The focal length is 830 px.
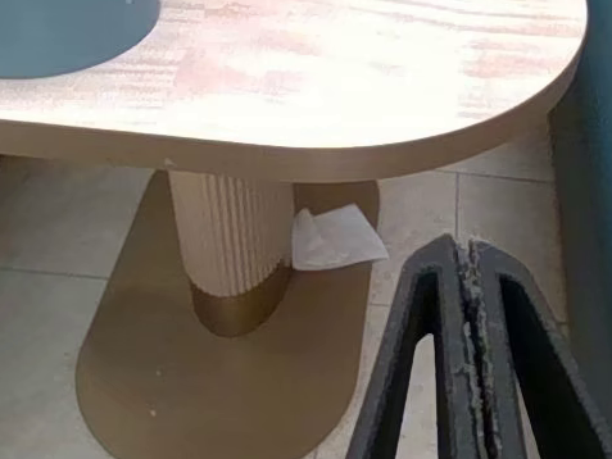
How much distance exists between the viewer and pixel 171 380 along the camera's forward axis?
1122mm

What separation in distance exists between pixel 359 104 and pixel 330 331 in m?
0.819

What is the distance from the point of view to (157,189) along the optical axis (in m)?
1.395

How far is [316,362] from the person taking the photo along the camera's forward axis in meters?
1.141

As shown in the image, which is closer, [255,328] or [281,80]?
[281,80]

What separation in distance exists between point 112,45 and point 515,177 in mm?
1131

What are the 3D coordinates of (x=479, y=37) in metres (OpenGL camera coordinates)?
(0.088, 0.097, -0.424)

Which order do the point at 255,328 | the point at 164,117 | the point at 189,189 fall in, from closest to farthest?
1. the point at 164,117
2. the point at 189,189
3. the point at 255,328

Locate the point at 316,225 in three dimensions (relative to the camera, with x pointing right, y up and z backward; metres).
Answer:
(0.017, 0.006, -1.274)

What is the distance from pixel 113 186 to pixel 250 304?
15.22 inches

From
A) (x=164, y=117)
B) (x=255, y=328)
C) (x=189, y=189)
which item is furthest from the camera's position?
(x=255, y=328)

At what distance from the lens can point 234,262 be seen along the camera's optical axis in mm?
1081

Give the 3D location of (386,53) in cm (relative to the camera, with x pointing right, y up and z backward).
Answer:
(4.0, 8.6, -41.3)

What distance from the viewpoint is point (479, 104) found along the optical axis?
1.259ft

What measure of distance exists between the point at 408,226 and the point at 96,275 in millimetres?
495

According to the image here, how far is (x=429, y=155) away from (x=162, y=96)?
0.123 metres

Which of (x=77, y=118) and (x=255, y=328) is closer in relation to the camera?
(x=77, y=118)

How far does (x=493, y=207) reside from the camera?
4.577ft

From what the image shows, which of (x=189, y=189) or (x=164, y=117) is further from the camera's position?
(x=189, y=189)

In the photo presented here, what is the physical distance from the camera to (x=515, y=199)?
4.616 feet

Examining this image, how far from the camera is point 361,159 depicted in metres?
0.367

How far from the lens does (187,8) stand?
1.448ft

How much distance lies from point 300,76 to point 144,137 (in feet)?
0.261
